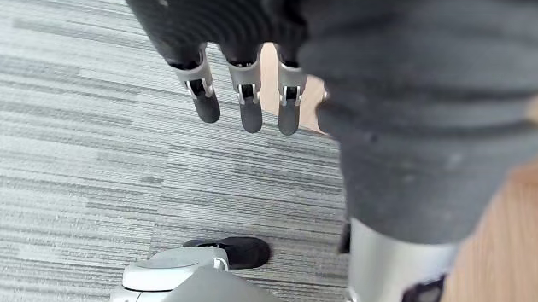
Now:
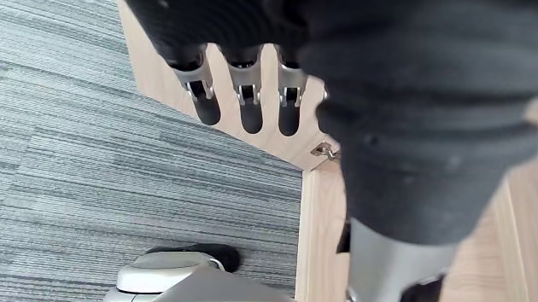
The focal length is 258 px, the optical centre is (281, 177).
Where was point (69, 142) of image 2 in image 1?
[198, 155]
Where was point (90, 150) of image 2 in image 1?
[215, 161]
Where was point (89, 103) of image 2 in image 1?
hidden
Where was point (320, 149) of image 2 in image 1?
hidden
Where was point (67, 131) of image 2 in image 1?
[195, 146]
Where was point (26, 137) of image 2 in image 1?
[165, 154]
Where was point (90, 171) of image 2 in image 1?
[217, 180]
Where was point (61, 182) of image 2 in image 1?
[197, 191]
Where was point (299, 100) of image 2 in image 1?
on the gripper
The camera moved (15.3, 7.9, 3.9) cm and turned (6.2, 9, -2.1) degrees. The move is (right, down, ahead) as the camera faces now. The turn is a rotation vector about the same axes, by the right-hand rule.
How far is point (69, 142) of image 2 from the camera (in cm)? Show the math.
In image 1: (198, 155)
Lens distortion: small
With the camera's turn undone = (198, 155) rotated by (-6.2, -9, 2.1) degrees = (151, 179)
Parallax in x = 151 − 69 = 82 px
Pixels from centre = 151 − 281 = -130 px
Depth = (focal length × move right − pixels from centre × move ahead) / parallax = (258 × 15.3 − (-130) × 3.9) / 82 = (3947.4 − (-507)) / 82 = 4454.4 / 82 = 54.3 cm
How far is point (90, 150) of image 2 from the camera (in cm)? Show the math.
In image 1: (215, 161)
Lens distortion: small
With the camera's turn undone = (215, 161) rotated by (-6.2, -9, 2.1) degrees = (170, 186)
Parallax in x = 170 − 90 = 80 px
Pixels from centre = 170 − 281 = -111 px
Depth = (focal length × move right − pixels from centre × move ahead) / parallax = (258 × 15.3 − (-111) × 3.9) / 80 = (3947.4 − (-432.9)) / 80 = 4380.3 / 80 = 54.8 cm
